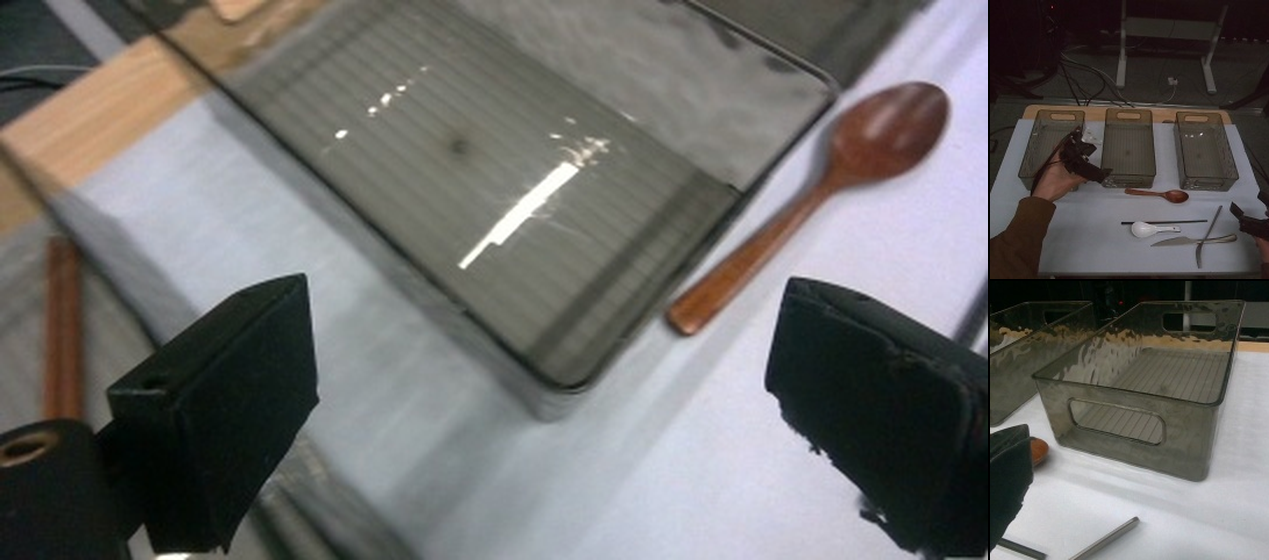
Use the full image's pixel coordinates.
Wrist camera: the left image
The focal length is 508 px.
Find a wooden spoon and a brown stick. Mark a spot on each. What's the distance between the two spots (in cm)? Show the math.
Wooden spoon: pixel (813, 200), depth ≈ 23.7 cm
Brown stick: pixel (59, 325), depth ≈ 23.2 cm
Offset in the image plane ≈ 35.7 cm
Depth offset = 23.7 - 23.2 = 0.5 cm
Distance = √(offset in the image plane² + depth offset²) = √(35.7² + 0.5²) = 35.7 cm
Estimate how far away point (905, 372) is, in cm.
6.5
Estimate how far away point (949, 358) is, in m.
0.064
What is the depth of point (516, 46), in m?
0.290
